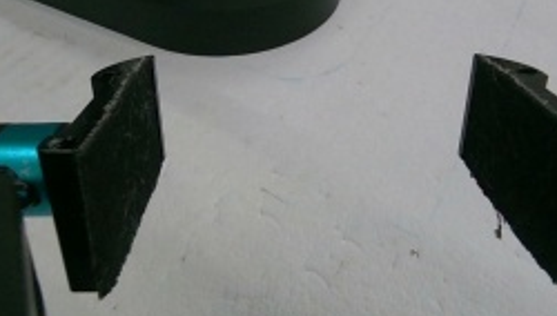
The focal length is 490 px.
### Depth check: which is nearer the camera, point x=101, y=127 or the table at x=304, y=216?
I'd say point x=101, y=127.

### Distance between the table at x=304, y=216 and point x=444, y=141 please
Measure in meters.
My estimate is 0.078 meters.

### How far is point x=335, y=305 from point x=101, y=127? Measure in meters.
~0.117 meters

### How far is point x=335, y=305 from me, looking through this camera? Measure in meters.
About 0.172 meters.

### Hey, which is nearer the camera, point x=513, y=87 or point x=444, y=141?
Point x=513, y=87 is nearer the lens.

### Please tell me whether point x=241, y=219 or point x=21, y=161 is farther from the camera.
Probably point x=241, y=219.

